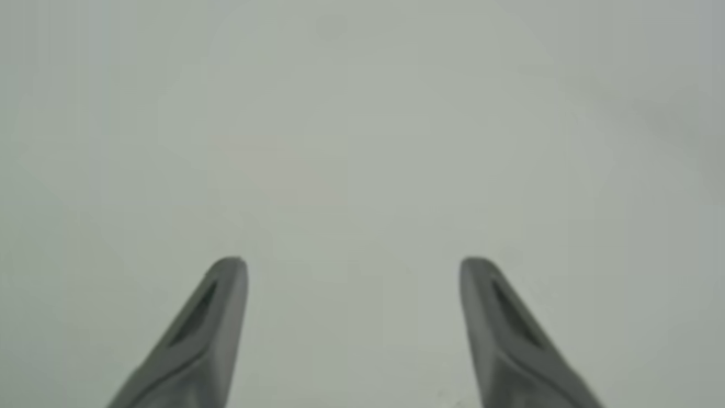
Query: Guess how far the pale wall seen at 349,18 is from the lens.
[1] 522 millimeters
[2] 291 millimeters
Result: 1
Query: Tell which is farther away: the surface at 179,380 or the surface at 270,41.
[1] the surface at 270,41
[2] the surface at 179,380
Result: 1
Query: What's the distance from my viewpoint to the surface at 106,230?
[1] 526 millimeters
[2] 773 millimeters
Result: 1
